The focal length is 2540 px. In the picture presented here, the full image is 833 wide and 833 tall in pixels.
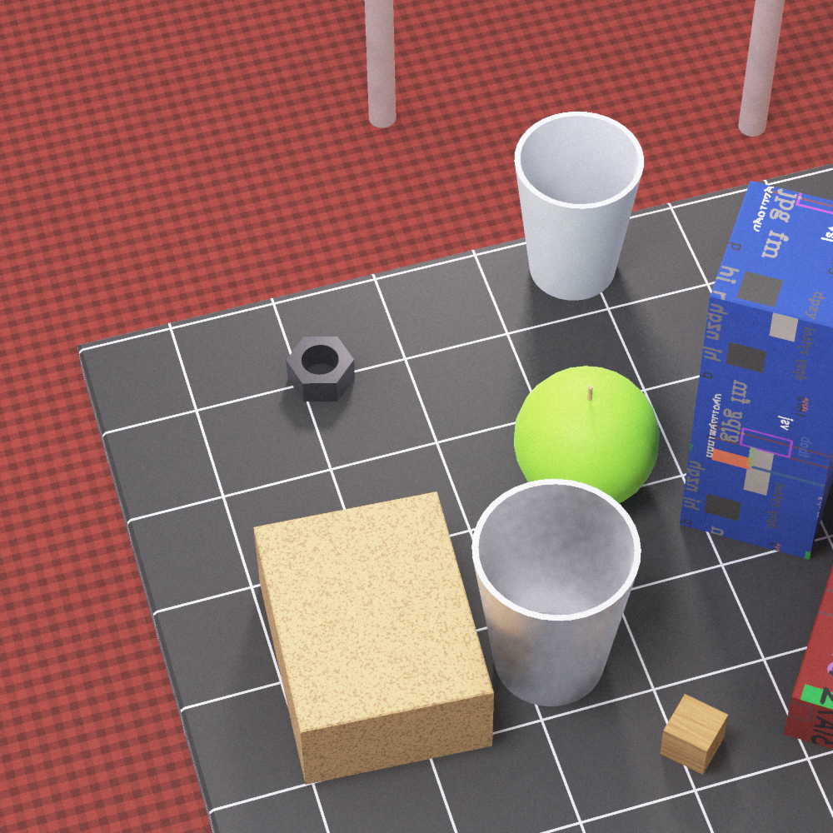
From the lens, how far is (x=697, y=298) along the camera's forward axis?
1.428 metres

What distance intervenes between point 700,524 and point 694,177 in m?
1.280

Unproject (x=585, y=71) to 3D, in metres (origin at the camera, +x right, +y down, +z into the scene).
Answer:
(0.176, -0.361, 2.657)

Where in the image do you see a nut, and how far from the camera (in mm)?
[320, 355], 1397 mm

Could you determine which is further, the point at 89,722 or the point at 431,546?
the point at 89,722

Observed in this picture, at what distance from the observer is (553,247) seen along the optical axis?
1387 mm

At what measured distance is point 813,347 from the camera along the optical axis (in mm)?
1187

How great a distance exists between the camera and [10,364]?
2.438 metres

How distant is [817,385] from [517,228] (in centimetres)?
133.7

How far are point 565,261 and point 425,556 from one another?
217 mm

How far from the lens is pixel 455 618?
48.93 inches

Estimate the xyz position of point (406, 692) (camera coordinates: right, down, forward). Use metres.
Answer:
(-0.005, 0.132, 1.219)

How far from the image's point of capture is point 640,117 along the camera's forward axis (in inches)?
103.07

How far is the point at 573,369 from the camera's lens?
1323 millimetres

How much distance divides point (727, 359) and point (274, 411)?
284 mm

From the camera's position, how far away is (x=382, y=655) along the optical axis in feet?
4.039

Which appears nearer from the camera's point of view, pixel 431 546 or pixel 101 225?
pixel 431 546

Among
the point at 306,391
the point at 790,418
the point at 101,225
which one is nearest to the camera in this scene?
the point at 790,418
